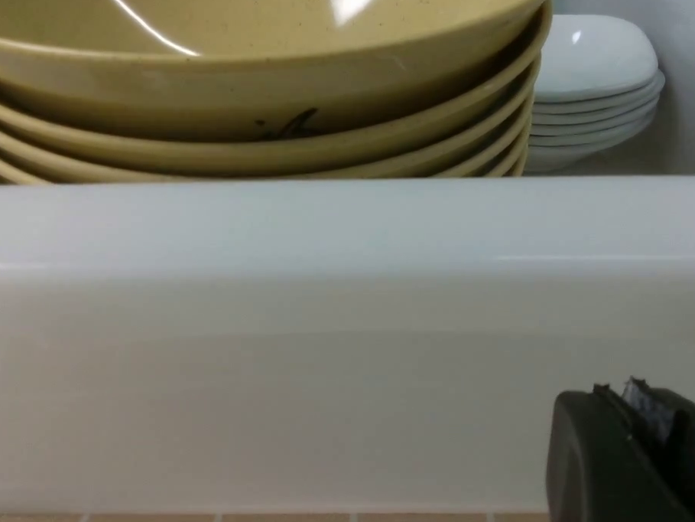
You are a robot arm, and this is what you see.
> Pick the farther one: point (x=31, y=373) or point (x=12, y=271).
point (x=31, y=373)
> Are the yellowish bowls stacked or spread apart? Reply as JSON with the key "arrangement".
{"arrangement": "stacked"}
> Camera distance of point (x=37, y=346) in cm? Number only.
14.4
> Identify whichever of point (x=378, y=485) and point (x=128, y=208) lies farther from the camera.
point (x=378, y=485)
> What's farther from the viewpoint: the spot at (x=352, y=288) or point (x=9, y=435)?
point (x=9, y=435)
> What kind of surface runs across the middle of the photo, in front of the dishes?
It is a smooth, glossy white surface like the front of a shelf or the rim of a sink.
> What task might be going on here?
Possibly handling or putting away dishes
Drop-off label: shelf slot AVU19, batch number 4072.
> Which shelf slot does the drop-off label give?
The label gives shelf slot AVU19.
